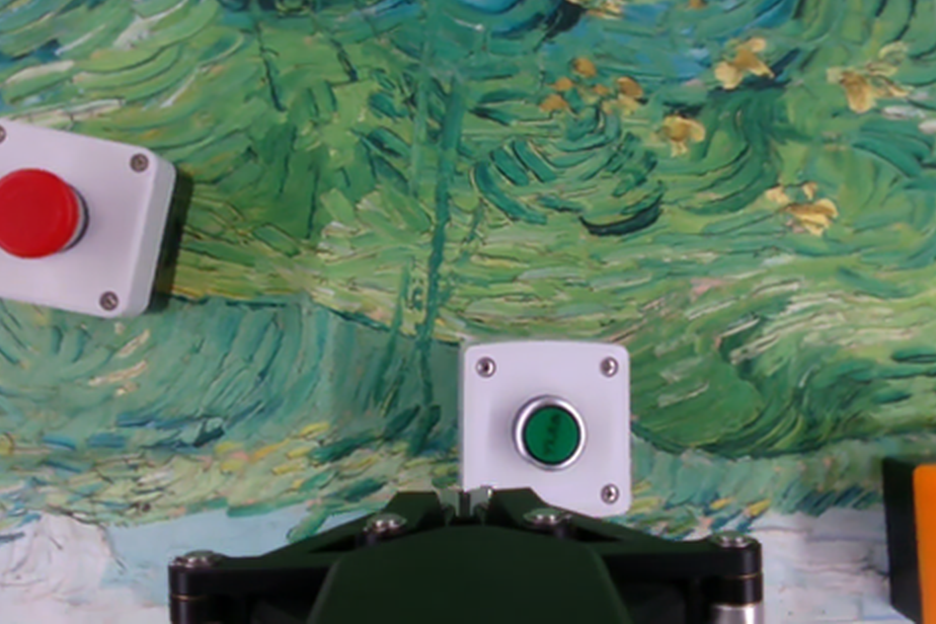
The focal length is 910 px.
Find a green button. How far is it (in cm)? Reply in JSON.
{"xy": [552, 430], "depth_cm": 37.1}
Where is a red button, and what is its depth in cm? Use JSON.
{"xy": [33, 211], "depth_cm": 35.6}
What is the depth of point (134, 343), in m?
0.44
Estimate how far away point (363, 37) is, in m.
0.46
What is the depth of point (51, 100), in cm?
44.6
